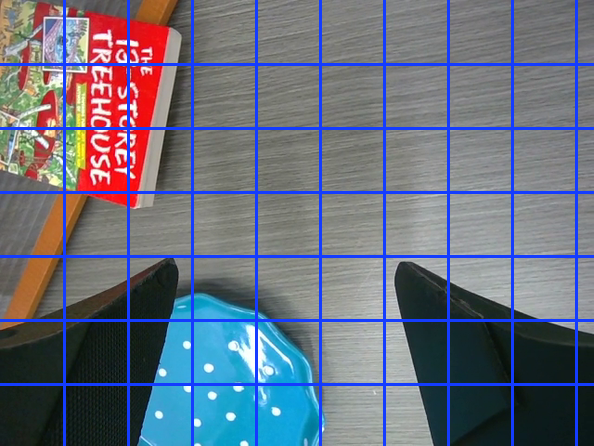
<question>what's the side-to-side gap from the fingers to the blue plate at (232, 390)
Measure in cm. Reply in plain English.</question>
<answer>5.3 cm left, roughly.</answer>
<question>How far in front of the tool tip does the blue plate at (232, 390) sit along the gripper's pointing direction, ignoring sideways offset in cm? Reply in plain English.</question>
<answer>About 0.9 cm.</answer>
